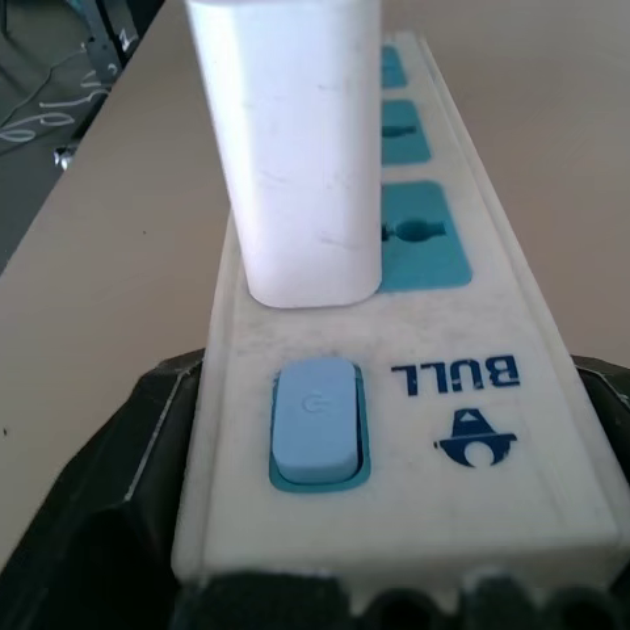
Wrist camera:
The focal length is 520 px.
<question>From the camera's view, the switch is not on which side of the power strip: left or right? Return JSON.</question>
<answer>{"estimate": "right"}</answer>
<question>Suppose the switch leans over sideways onto the power strip. Which side of the switch should be propped, right or left, camera's view? Return JSON.</question>
<answer>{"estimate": "right"}</answer>
